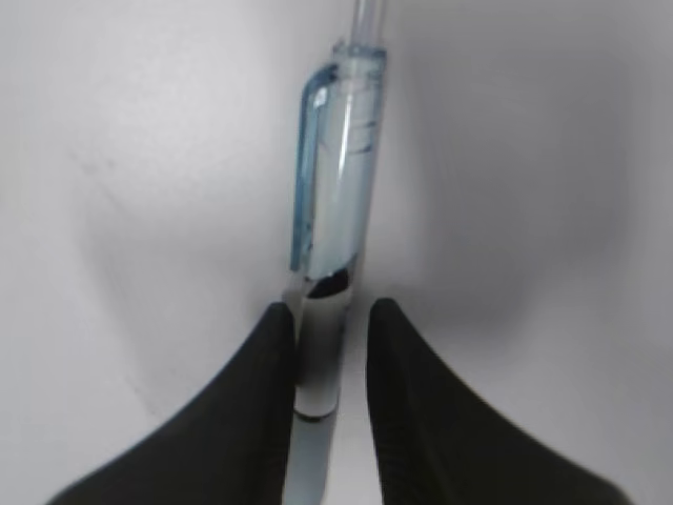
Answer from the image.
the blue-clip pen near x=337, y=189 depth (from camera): 103 mm
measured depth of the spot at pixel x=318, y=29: 99 mm
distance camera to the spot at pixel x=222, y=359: 125 mm
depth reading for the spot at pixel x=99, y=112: 103 mm
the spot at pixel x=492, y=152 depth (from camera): 110 mm
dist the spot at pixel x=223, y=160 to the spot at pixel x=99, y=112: 25 mm
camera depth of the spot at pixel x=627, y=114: 108 mm
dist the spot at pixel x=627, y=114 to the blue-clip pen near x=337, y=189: 63 mm
